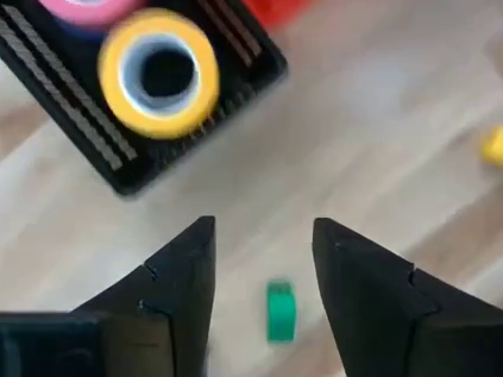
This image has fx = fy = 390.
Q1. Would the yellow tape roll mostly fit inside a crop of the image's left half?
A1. yes

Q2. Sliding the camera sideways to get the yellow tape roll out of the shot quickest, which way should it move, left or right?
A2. right

